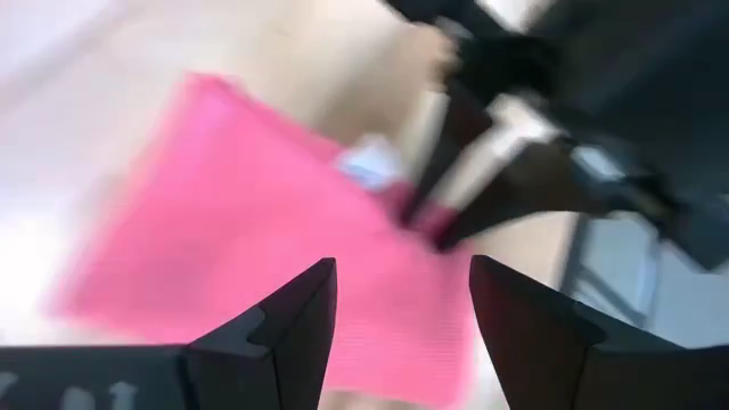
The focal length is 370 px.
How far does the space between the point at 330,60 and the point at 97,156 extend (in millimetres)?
117

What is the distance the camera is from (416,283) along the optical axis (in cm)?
18.9

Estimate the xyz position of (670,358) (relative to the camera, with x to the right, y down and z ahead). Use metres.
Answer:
(0.036, 0.018, 0.043)

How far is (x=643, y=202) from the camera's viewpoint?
0.483ft

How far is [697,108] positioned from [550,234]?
16.6 cm

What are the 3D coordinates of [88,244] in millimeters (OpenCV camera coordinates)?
(-99, 13, 130)

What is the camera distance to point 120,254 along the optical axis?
133mm

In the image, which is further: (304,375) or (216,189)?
(216,189)

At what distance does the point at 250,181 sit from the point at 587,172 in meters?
0.140

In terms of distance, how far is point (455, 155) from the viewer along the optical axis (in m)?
0.161

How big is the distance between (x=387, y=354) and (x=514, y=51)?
0.140 m

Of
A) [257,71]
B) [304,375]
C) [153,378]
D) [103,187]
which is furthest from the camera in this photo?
[257,71]

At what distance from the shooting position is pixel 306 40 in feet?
0.628

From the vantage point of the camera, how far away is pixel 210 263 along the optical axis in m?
0.146

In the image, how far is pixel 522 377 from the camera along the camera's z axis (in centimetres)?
7.7

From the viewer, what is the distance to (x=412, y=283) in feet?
0.616

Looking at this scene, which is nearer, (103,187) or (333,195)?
(103,187)

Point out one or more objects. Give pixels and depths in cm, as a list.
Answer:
- pink towel (252, 205): 15.8 cm
